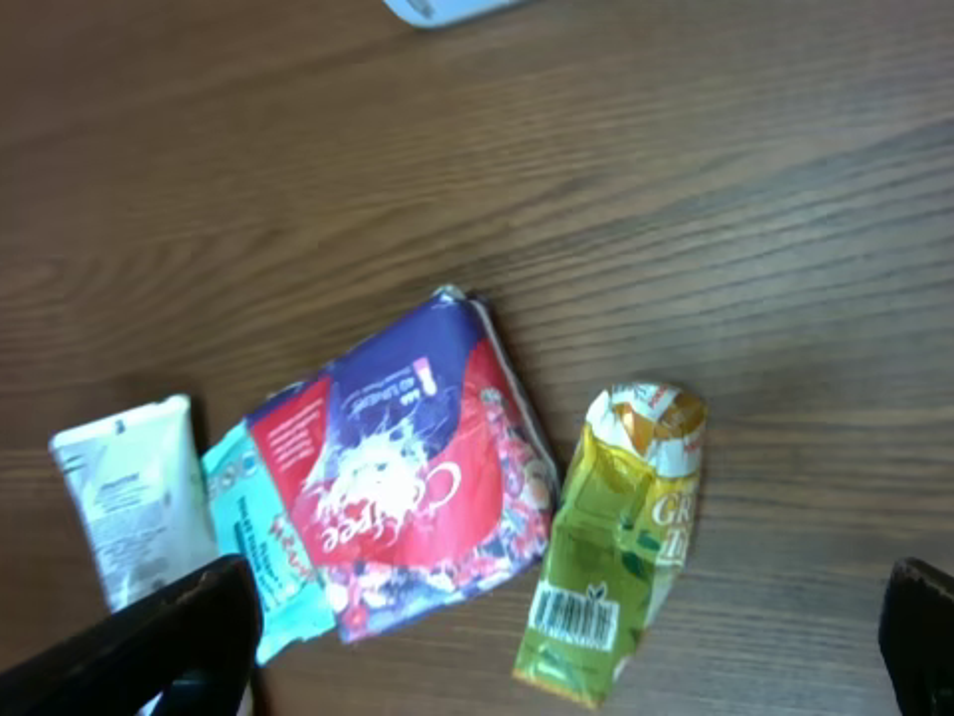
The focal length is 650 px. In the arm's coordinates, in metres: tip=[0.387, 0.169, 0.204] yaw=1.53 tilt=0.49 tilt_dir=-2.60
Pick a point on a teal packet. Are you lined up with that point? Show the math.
Teal packet: pixel (257, 536)
Spot straight below the gripper: (687, 430)
Offset right in the picture ≈ -0.220 m
Offset up in the picture ≈ -0.066 m
Picture right, in the arm's axes = (cos(yaw), sin(yaw)) = (cos(1.53), sin(1.53)) = (0.041, 0.999)
Picture up, in the arm's axes = (-sin(yaw), cos(yaw)) = (-0.999, 0.041)
Move = offset right × picture right + offset up × picture up = -0.220 × (0.041, 0.999) + (-0.066) × (-0.999, 0.041) = (0.057, -0.222) m
Goal = tip + move = (0.387, 0.169) + (0.057, -0.222) = (0.444, -0.053) m
Length of the move = √(0.057² + (-0.222)²) = 0.229 m
Lined up (within 0.02 m)? 0.229 ≥ 0.02, so no
